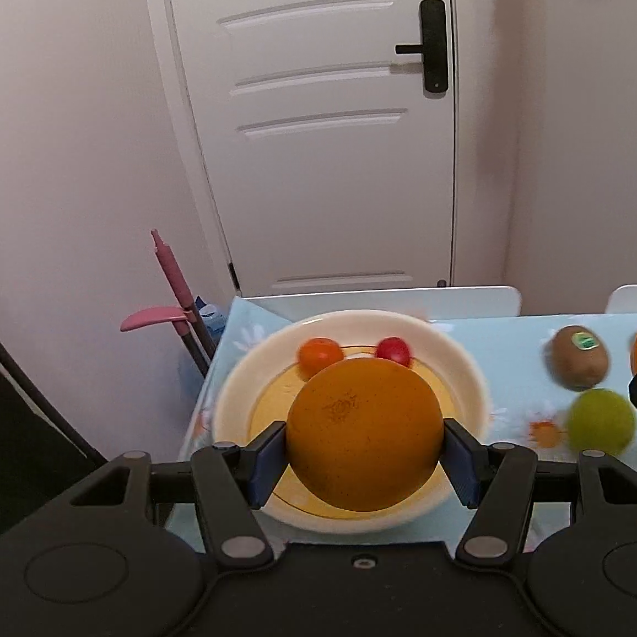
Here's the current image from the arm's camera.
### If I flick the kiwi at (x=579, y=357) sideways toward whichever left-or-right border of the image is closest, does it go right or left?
Right.

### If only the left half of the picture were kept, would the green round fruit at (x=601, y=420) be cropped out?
Yes.

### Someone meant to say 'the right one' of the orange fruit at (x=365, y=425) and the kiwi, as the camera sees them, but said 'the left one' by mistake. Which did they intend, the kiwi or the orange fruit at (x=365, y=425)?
The kiwi.

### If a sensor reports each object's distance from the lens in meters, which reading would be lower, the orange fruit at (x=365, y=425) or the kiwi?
The orange fruit.

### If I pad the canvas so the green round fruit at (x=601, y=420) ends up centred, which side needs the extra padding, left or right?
Right.

